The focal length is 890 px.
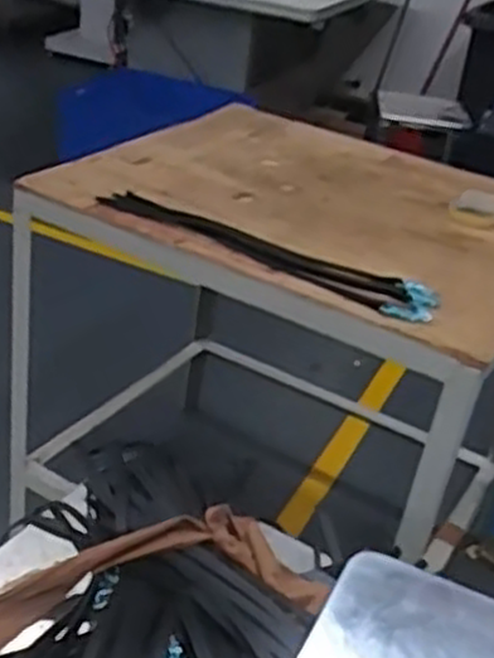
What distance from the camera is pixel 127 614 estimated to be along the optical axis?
2.666ft

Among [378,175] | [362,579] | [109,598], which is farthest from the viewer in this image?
[378,175]

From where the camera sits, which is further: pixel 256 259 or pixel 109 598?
pixel 256 259

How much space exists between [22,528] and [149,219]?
54.7 cm

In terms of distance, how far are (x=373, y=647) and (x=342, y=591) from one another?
4.5cm

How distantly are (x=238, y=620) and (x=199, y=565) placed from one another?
0.081 meters

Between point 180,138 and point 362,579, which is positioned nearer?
point 362,579

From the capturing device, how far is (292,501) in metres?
2.026

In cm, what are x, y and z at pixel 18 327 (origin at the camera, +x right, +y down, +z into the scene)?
(-41.0, -0.3, 156.4)

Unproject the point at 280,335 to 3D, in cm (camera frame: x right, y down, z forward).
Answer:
(7.8, 1.9, 219.6)

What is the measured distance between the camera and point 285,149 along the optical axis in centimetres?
167.0

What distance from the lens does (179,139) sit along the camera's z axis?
158.4 centimetres

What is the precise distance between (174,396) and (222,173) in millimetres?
691

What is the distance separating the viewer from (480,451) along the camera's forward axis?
72.92 inches

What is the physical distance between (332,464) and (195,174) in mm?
847

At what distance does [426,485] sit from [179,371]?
96.5 centimetres

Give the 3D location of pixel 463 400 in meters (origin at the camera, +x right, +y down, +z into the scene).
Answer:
(0.261, 0.088, 1.107)

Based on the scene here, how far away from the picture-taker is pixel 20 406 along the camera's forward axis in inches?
65.55

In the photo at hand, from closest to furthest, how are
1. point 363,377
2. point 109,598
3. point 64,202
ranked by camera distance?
point 109,598, point 64,202, point 363,377

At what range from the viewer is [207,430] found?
2.098 metres

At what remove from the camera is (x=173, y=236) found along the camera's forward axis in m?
1.285

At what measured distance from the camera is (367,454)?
2.076 meters
